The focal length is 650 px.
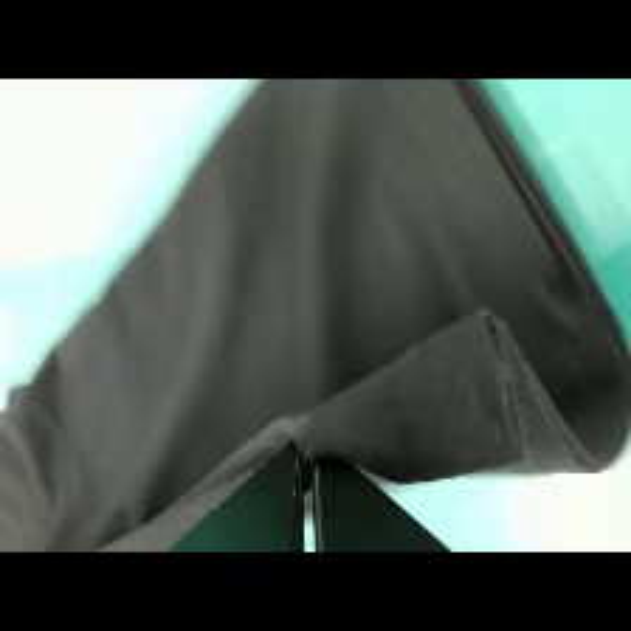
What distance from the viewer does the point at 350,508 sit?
12.1 centimetres

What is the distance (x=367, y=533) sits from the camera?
0.110m

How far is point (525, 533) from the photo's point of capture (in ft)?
0.872

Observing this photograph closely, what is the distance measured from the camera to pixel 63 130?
14.47 inches

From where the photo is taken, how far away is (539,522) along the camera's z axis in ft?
0.858
